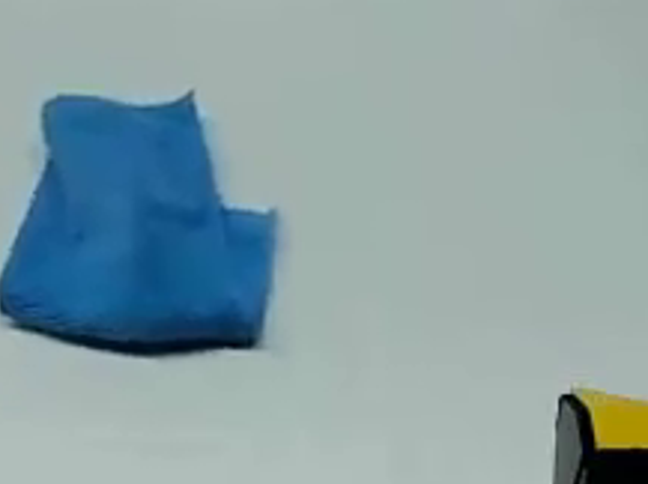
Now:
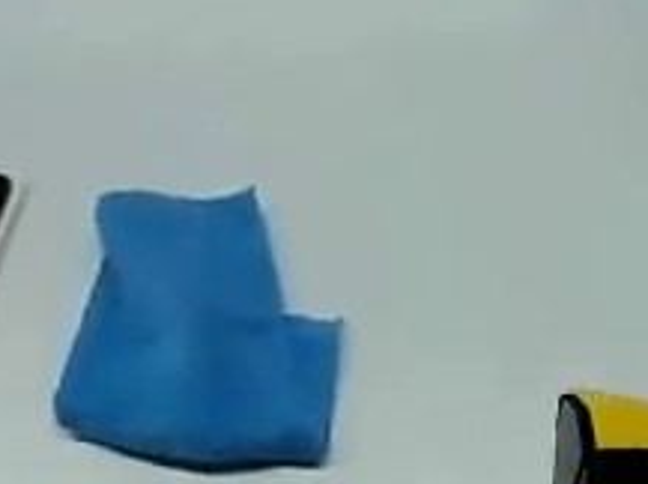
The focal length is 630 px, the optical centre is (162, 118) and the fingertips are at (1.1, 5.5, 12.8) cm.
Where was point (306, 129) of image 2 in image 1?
[245, 47]
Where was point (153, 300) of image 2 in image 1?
[96, 194]
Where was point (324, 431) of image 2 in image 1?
[259, 310]
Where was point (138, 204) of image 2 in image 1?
[82, 107]
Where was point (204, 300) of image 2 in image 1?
[144, 193]
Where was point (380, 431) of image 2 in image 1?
[319, 320]
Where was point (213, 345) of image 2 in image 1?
[152, 235]
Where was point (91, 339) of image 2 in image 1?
[34, 231]
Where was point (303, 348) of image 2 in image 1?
[239, 236]
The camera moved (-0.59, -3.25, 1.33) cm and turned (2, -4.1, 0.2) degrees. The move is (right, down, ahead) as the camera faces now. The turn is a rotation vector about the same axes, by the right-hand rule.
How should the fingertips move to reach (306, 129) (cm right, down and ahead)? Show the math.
Same point in image 1: (245, 47)
Lens distortion: small
Corrected for the turn = (245, 47) rotated by (-2, 4.1, -0.2) degrees = (291, 68)
Parallax in y = 68 - 129 = -61 px
Pixels from centre = 68 - 118 = -50 px
Depth = (focal length * move down - pixels from centre * move ahead) / parallax = (630 * (-3.25) - (-50) * 1.33) / (-61) = (-2047.5 - (-66.5)) / (-61) = -1981 / (-61) = 32.5 cm
Right of the camera = (x - centre x) * depth / focal length = (306 - 162) * 32.5 / 630 = 7.4 cm
Down from the camera = (y - centre y) * depth / focal length = (129 - 118) * 32.5 / 630 = 0.6 cm
Offset = (right, down, depth) - fingertips = (7.4, 0.6, 32.5) - (1.1, 5.5, 12.8) = (6.3, -4.9, 19.7) cm
Between the fingers? no
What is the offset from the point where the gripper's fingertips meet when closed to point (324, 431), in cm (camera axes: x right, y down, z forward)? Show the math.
Same point in image 1: (259, 310)
Lens distortion: too large to triangulate
Estimated depth ~ 19.7 cm
Right of the camera ~ 5.7 cm
Down from the camera ~ 11.0 cm
Offset = (right, down, depth) - fingertips = (5.7, 11.0, 19.7) - (1.1, 5.5, 12.8) = (4.6, 5.5, 6.9) cm
Between the fingers? no
